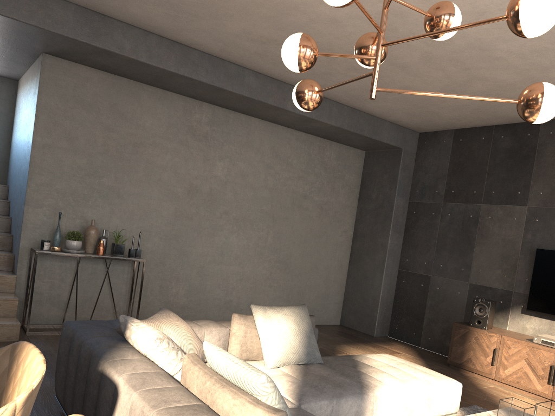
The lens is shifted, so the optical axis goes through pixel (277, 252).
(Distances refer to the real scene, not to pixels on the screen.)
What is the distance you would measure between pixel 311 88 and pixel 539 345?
3.77m

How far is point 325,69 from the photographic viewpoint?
16.2 feet

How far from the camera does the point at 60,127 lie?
491 cm

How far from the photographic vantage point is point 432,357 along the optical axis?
616 centimetres

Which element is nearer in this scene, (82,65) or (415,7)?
(415,7)

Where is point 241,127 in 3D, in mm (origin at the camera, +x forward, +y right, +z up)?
(6134, -462, 1594)

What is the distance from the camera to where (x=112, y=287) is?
17.8 ft

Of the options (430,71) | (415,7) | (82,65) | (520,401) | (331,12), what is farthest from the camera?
(82,65)

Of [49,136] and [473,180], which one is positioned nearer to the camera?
[49,136]

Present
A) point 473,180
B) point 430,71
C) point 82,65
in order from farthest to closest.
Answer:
point 473,180, point 82,65, point 430,71

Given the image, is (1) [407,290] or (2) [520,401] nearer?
(2) [520,401]

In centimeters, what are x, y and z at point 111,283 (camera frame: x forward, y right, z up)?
(540, -188, -35)

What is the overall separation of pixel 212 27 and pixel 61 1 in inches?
51.0

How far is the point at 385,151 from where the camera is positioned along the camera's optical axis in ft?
23.4

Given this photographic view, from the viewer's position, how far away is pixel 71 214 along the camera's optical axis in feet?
16.6

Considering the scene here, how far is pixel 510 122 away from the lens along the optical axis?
587 cm

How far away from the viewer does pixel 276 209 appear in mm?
6612

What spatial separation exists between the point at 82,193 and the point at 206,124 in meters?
1.70

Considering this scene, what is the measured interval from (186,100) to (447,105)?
3.06 meters

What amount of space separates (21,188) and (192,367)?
3.88 meters

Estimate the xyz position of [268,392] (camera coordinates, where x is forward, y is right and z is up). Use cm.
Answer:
(186, -3, -55)

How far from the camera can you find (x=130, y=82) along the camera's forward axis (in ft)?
17.3

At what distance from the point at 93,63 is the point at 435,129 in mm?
4484
